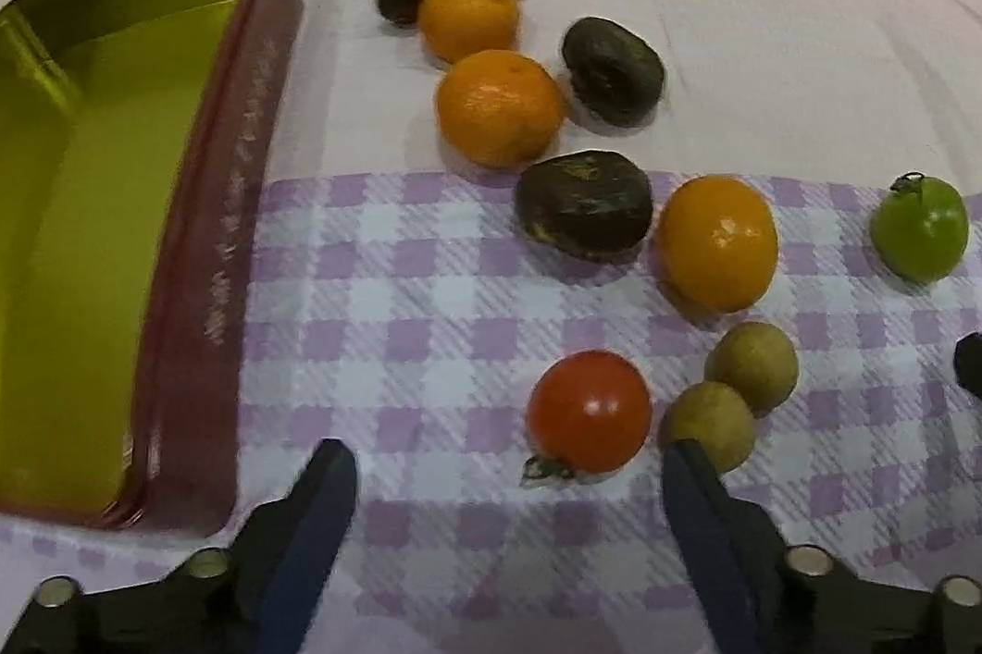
For my lab report, what is the width of the red tomato located at <590, 409>, in metres? Answer in JSON.

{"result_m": 0.031}

What's the actual width across the orange located at <497, 104>, in metres? Answer in JSON.

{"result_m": 0.040}

the depth at the orange located at <497, 104>, in metres? Answer in JSON.

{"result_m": 0.166}

